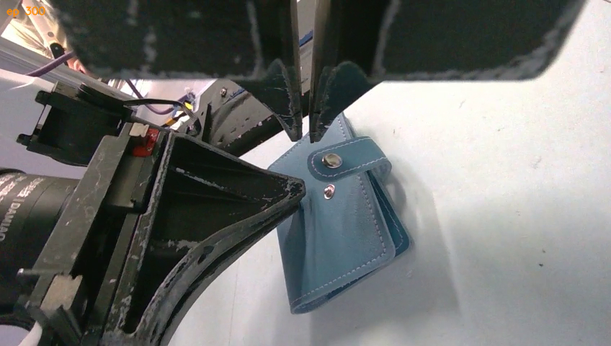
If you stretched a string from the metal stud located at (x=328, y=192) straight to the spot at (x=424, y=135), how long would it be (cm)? 5.8
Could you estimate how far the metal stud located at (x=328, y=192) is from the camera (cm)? 17.0
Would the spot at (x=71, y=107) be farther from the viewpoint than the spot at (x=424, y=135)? Yes
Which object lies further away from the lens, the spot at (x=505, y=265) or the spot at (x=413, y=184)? spot at (x=413, y=184)
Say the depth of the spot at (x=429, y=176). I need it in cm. 15.2
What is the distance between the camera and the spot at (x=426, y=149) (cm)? 15.8
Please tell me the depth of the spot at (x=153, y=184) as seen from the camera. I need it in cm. 13.0
